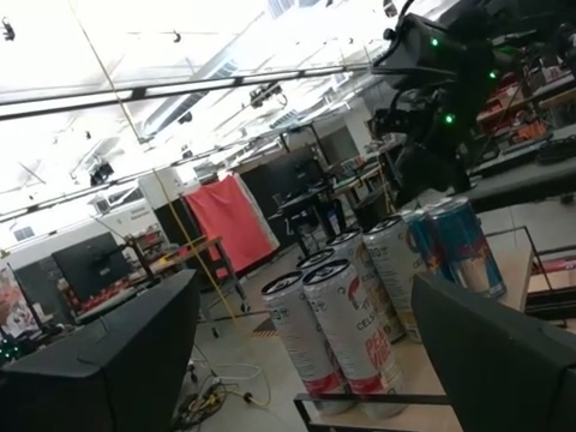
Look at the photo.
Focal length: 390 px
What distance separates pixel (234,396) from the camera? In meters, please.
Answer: 2.731 meters.
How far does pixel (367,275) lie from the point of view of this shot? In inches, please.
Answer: 19.6 inches.
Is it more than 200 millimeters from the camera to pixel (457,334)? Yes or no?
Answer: No.
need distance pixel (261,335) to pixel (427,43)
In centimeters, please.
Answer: 351.3 centimeters.
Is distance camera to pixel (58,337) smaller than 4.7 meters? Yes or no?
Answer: Yes.
